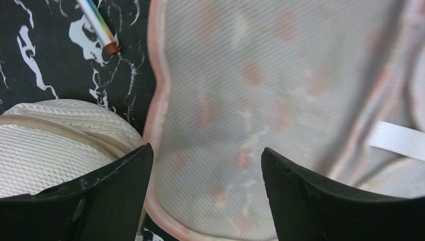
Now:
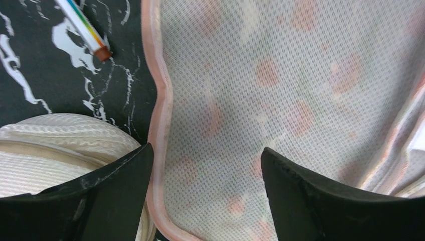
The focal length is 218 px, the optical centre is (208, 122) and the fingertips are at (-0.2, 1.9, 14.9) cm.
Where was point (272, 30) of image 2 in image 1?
[258, 38]
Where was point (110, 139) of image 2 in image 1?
[111, 124]
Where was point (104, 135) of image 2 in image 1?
[107, 120]
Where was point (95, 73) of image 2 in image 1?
[103, 65]
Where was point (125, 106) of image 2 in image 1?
[127, 96]
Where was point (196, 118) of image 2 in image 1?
[189, 110]
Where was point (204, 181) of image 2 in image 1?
[193, 170]
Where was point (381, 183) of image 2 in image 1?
[347, 175]
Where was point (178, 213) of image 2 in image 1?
[167, 199]
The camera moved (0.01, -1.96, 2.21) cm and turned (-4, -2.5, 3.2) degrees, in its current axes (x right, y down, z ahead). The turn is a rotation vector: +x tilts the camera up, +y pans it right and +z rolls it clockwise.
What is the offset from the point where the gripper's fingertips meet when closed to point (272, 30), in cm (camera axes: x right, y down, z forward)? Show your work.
Match in image 1: (258, 38)
Lens distortion: small
Corrected for the turn = (258, 38) rotated by (4, 2.5, -3.2) degrees = (264, 16)
Parallax in y = 16 - 30 = -14 px
Pixels from centre = 16 - 122 = -106 px
Depth = (focal length * move down - pixels from centre * move ahead) / parallax = (218 * (-1.96) - (-106) * 2.21) / (-14) = (-427.28 - (-234.26)) / (-14) = -193.02 / (-14) = 13.8 cm
Right of the camera = (x - centre x) * depth / focal length = (272 - 208) * 13.8 / 218 = 4.1 cm
Down from the camera = (y - centre y) * depth / focal length = (30 - 122) * 13.8 / 218 = -5.8 cm
From the fingertips = (right, down, depth) - fingertips = (4.1, -5.8, 13.8) - (-0.2, 1.9, 14.9) = (4.3, -7.7, -1.1) cm
If I closed now, would that point be between the fingertips? no
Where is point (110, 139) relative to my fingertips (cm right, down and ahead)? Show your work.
Match in image 1: (111, 124)
Lens distortion: small
Corrected for the turn = (111, 124) rotated by (4, 2.5, -3.2) degrees = (122, 114)
Parallax in y = 114 - 139 = -25 px
Pixels from centre = 114 - 122 = -8 px
Depth = (focal length * move down - pixels from centre * move ahead) / parallax = (218 * (-1.96) - (-8) * 2.21) / (-25) = (-427.28 - (-17.68)) / (-25) = -409.6 / (-25) = 16.4 cm
Right of the camera = (x - centre x) * depth / focal length = (110 - 208) * 16.4 / 218 = -7.4 cm
Down from the camera = (y - centre y) * depth / focal length = (139 - 122) * 16.4 / 218 = 1.3 cm
From the fingertips = (right, down, depth) - fingertips = (-7.4, 1.3, 16.4) - (-0.2, 1.9, 14.9) = (-7.2, -0.6, 1.5) cm
If I closed now, would that point be between the fingertips? no
